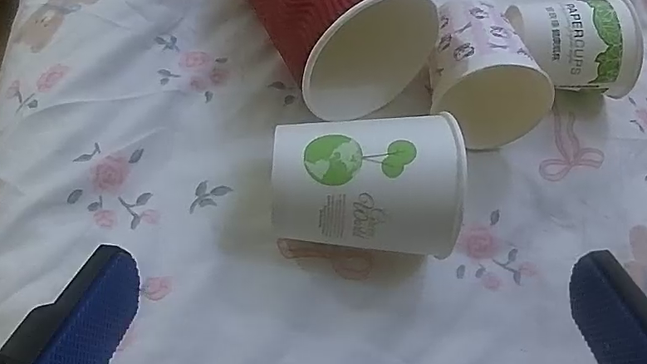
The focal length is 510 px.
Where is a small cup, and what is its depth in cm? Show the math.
Pixel: (384, 186)
Edges: (272, 185), (465, 185)
Size in the image = 465 - 272 = 193 px
Physical size ≈ 8.1 cm
Distance = focal length · physical size / size in the image = 510 · 8.1 / 193 = 21.4 cm
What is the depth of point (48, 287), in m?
0.187
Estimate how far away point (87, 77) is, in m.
0.258
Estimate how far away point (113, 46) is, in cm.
27.4
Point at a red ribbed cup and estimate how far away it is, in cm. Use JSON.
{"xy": [351, 31], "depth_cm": 24.6}
